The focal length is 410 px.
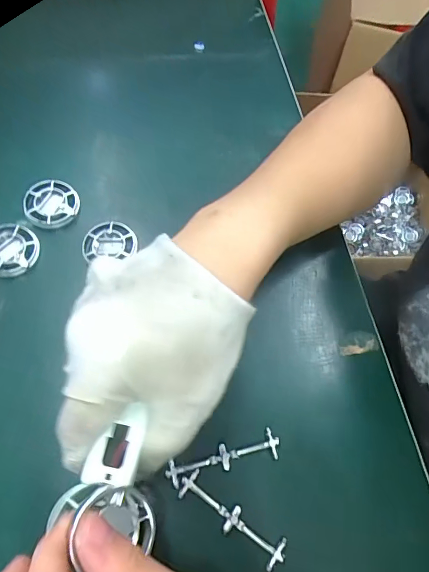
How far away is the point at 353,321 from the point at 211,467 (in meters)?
0.145

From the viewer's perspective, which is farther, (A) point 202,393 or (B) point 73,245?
(B) point 73,245

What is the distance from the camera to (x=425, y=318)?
0.331 m

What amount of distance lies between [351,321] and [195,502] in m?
0.164

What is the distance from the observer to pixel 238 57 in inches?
15.76

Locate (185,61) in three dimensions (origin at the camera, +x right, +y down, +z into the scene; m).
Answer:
(-0.028, -0.212, 0.392)

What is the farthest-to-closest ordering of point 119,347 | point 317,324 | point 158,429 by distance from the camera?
1. point 317,324
2. point 158,429
3. point 119,347

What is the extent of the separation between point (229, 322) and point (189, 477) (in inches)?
4.44

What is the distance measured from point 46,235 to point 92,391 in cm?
17.3

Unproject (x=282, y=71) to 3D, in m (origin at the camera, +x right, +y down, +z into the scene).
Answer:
(0.072, -0.226, 0.437)

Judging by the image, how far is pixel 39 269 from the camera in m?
0.311

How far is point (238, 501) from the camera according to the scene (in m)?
0.252

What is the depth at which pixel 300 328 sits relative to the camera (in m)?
0.305

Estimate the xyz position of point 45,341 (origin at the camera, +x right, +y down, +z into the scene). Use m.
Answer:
(-0.129, 0.042, 0.317)

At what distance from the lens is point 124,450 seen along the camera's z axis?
206mm

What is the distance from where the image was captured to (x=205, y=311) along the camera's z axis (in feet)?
0.646

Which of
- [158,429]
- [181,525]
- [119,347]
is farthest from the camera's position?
[181,525]

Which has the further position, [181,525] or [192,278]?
[181,525]

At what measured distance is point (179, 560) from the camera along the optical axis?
235 millimetres

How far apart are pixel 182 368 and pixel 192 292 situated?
0.118 feet

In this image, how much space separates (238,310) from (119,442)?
0.089 m

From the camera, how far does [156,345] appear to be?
187 mm

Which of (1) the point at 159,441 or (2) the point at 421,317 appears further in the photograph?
(2) the point at 421,317
